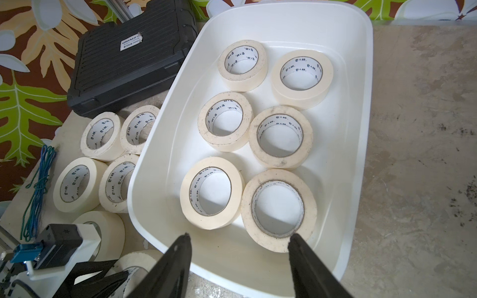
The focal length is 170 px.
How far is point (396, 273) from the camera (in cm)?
23.5
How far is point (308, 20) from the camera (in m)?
0.343
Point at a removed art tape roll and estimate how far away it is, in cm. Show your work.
Pixel: (274, 241)
Edge pixels: (246, 229), (310, 190)
Apparent span = sqrt((310 - 246)**2 + (229 - 190)**2) = 75 px
True span ~ 11.4 cm
Distance = focal length * true span / apparent span = 170 * 11.4 / 75 = 25.8 cm
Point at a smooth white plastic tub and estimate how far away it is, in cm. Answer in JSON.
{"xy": [328, 27], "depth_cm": 33.4}
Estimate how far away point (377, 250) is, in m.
0.247
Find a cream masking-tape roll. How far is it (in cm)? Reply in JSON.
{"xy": [302, 72], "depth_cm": 37.7}
